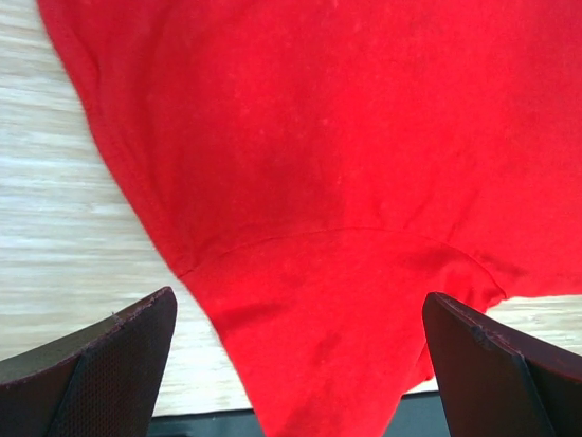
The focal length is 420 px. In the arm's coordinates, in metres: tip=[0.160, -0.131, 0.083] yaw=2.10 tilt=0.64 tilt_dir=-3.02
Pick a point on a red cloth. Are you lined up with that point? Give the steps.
Red cloth: pixel (328, 160)
Going straight down, the gripper lands at: (263, 245)
Error right in the image ≈ 0.035 m
Error up in the image ≈ 0.043 m
Image right, in the arm's axes = (cos(yaw), sin(yaw)) = (cos(2.10), sin(2.10)) = (-0.505, 0.863)
Image up, in the arm's axes = (-sin(yaw), cos(yaw)) = (-0.863, -0.505)
Move = error right × image right + error up × image up = 0.035 × (-0.505, 0.863) + 0.043 × (-0.863, -0.505) = (-0.055, 0.008) m
Target = tip + move = (0.160, -0.131) + (-0.055, 0.008) = (0.105, -0.123) m
Length of the move = √((-0.055)² + 0.008²) = 0.056 m
Lined up (within 0.02 m)? 0.056 ≥ 0.02, so no
